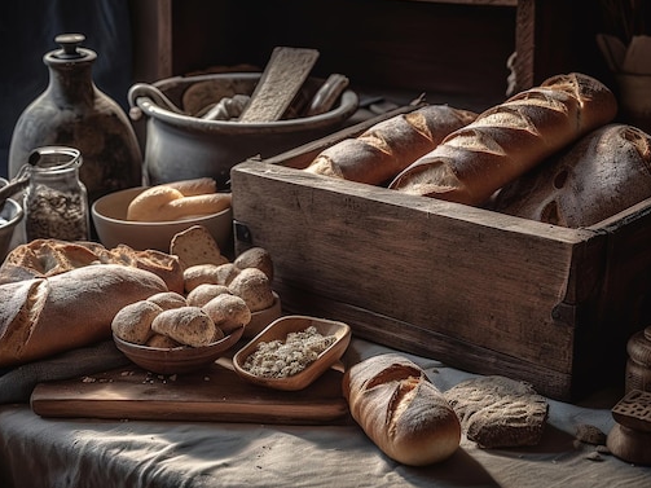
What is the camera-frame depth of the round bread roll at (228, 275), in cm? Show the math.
Edges: (216, 271), (240, 271)
Physical size parallel to the image plane ~ 3.3 cm
Size in pixels = 240 - 216 = 24 px
Focal length ~ 1120 px
Distance from the camera = focal length * physical size / size in pixels = 1120 * 3.3 / 24 = 154.0 cm
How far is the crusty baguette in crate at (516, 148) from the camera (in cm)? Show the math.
Edges: (416, 195), (599, 81)
Physical size parallel to the image plane ~ 29.5 cm
Size in pixels = sqrt((599 - 416)**2 + (195 - 81)**2) = 216 px
Distance from the camera = focal length * physical size / size in pixels = 1120 * 29.5 / 216 = 153.0 cm
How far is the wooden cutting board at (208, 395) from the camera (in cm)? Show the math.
Edges: (33, 389), (344, 398)
Physical size parallel to the image plane ~ 36.5 cm
Size in pixels = sqrt((344 - 33)**2 + (398 - 389)**2) = 311 px
Distance from the camera = focal length * physical size / size in pixels = 1120 * 36.5 / 311 = 131.4 cm
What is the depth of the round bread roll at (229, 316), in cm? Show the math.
Edges: (216, 296), (243, 328)
Physical size parallel to the image plane ~ 5.2 cm
Size in pixels = sqrt((243 - 216)**2 + (328 - 296)**2) = 42 px
Distance from the camera = focal length * physical size / size in pixels = 1120 * 5.2 / 42 = 138.7 cm
